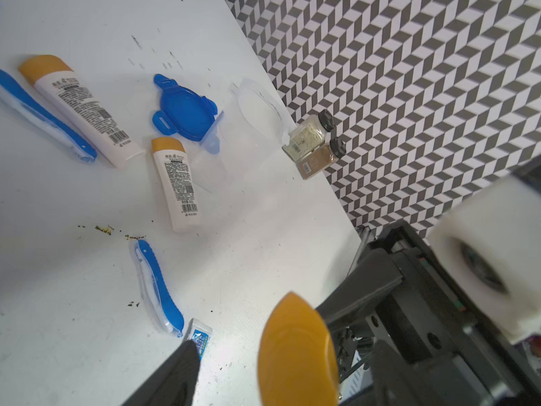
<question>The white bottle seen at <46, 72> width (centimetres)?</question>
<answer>Around 3.5 centimetres across.</answer>
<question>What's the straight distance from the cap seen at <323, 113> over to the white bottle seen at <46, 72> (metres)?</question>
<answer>That's roughly 0.417 metres.</answer>
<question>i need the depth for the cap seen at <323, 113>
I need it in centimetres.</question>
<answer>I'd estimate 47.4 centimetres.</answer>
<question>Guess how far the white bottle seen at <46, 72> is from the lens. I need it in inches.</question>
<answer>9.4 inches, roughly.</answer>
